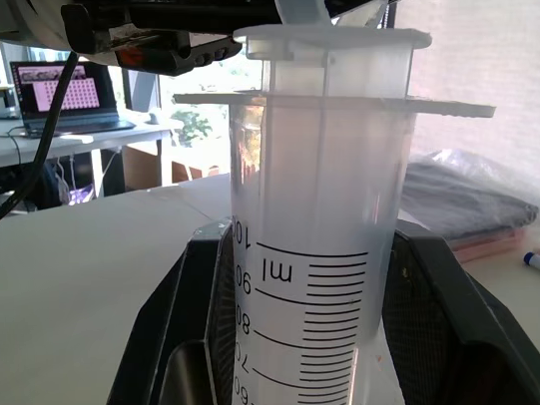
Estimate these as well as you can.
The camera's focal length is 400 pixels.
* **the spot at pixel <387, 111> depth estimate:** 70 mm
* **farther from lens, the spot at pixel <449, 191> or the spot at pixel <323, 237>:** the spot at pixel <449, 191>
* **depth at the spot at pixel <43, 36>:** 153 mm
